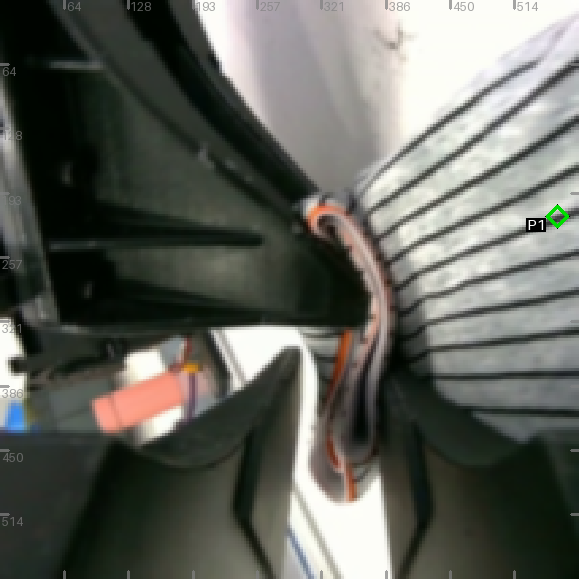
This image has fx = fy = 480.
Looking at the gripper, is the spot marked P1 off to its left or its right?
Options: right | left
right
